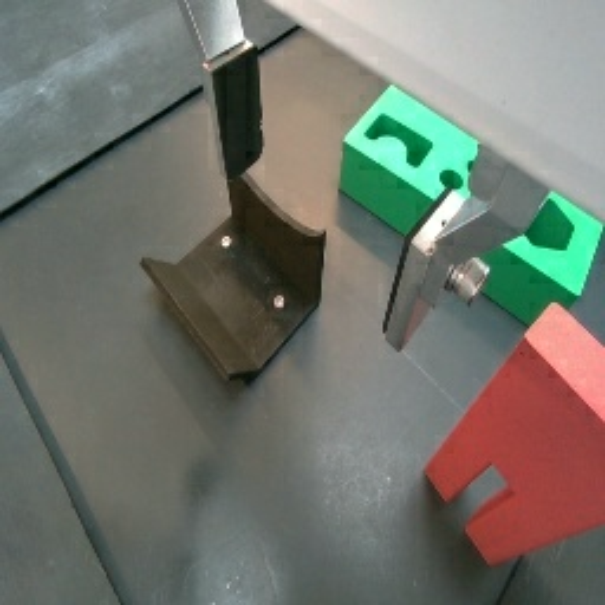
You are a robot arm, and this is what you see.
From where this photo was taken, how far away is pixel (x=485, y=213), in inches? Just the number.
3.7
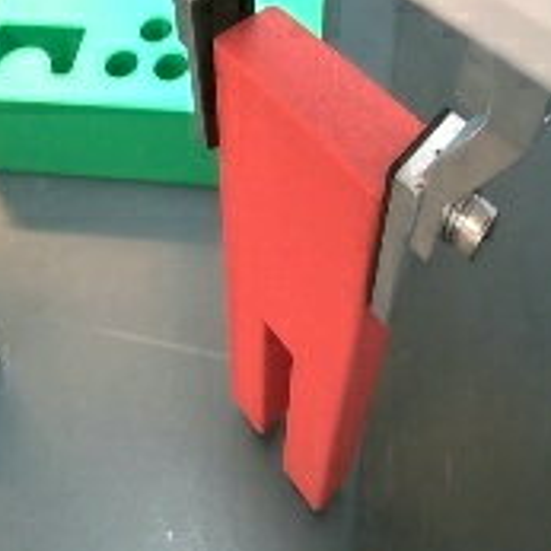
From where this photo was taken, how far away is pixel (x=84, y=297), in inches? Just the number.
11.8
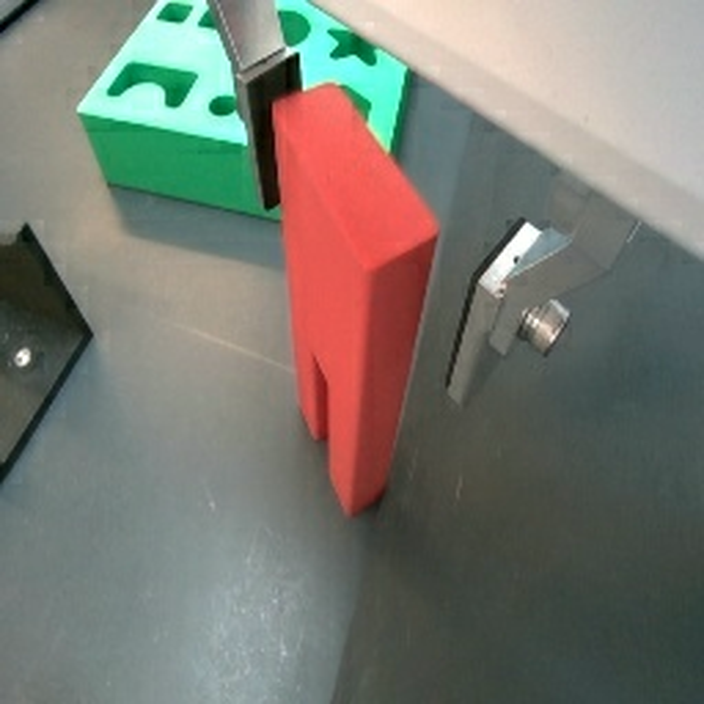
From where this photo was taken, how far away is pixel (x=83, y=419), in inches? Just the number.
10.2
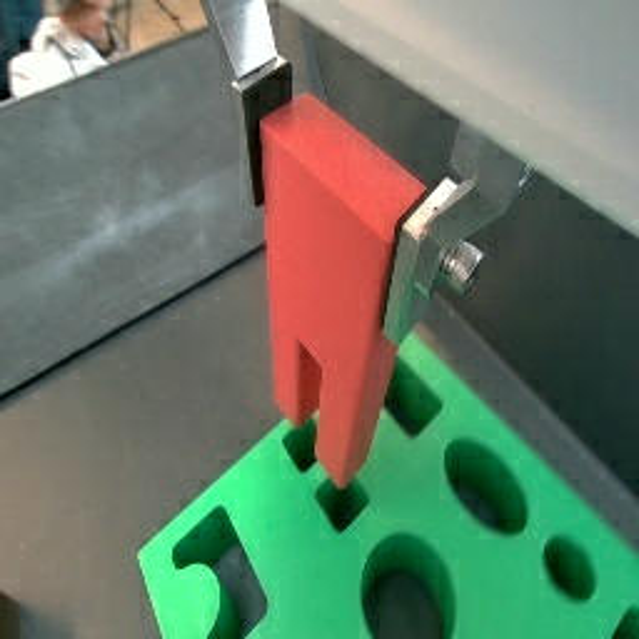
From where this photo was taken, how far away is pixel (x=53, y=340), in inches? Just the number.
15.8
